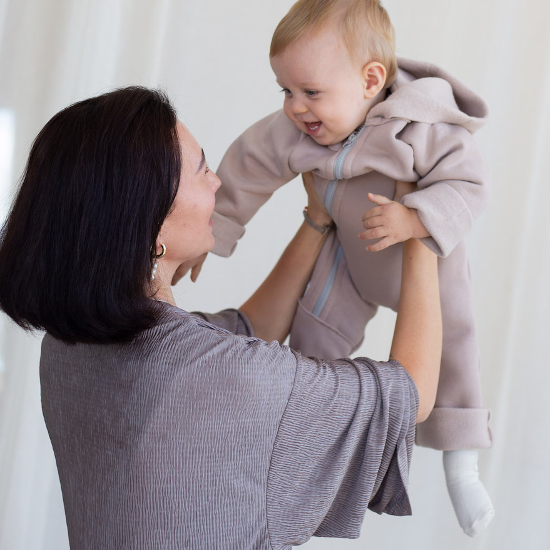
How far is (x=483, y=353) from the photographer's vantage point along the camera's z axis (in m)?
2.12

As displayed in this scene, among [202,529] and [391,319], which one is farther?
[391,319]

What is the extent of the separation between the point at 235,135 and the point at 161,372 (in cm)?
118

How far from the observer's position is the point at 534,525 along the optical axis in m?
2.11

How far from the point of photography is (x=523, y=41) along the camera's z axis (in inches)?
79.9

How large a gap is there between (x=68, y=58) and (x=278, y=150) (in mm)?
799

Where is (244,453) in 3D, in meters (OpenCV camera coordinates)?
(-0.04, 0.23, 0.93)

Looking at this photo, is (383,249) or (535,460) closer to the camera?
(383,249)

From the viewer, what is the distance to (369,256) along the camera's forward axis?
1.28 metres

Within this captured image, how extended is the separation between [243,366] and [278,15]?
1.33 m

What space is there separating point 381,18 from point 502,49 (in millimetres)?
932

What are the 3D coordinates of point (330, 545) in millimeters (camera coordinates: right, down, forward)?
(171, 831, 2201)

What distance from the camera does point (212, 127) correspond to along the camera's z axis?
77.2 inches

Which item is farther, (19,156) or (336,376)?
(19,156)

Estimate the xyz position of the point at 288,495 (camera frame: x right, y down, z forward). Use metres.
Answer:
(0.02, 0.30, 0.96)

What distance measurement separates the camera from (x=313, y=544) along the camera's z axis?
2.19 m

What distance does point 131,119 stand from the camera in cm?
94

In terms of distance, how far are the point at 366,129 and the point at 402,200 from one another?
17cm

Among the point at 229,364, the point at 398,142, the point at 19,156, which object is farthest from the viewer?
the point at 19,156

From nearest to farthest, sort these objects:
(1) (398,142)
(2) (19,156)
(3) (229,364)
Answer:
(3) (229,364) → (1) (398,142) → (2) (19,156)

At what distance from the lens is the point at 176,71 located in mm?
1930

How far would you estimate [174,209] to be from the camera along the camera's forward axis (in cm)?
101

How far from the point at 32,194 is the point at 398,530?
171 centimetres
